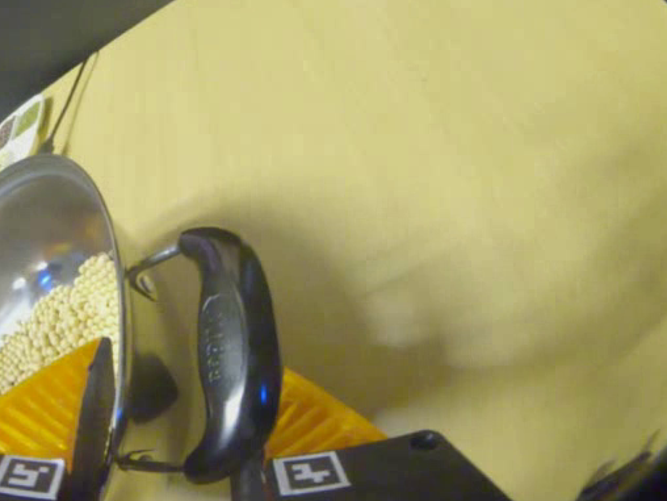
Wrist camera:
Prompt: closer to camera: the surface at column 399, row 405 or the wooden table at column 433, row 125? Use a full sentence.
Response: Of the surface at column 399, row 405 and the wooden table at column 433, row 125, the shallower in depth is the surface at column 399, row 405.

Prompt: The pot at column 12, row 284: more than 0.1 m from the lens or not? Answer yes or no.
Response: yes

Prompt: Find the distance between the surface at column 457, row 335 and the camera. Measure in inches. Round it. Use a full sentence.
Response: From the viewpoint of this photo, the surface at column 457, row 335 is 10 in away.

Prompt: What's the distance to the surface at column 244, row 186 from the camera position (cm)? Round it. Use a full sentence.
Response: The z-distance from the camera to the surface at column 244, row 186 is 33 cm.

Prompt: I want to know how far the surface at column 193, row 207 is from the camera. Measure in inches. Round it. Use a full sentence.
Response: Looking through the camera, the surface at column 193, row 207 is about 13 in away.

